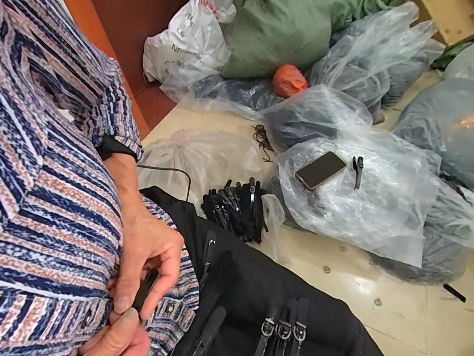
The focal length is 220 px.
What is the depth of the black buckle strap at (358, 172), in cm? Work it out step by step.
Edges: (357, 157), (359, 188)
True size ~ 10.7 cm
Size in the image = sqrt((359 - 357)**2 + (188 - 157)**2) = 31 px
Depth = focal length * true size / size in the image = 220 * 10.7 / 31 = 75.9 cm
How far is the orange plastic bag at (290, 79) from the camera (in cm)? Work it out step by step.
Edges: (274, 91), (304, 76)
True size ~ 16.5 cm
Size in the image = sqrt((304 - 274)**2 + (91 - 76)**2) = 34 px
Depth = focal length * true size / size in the image = 220 * 16.5 / 34 = 106.8 cm
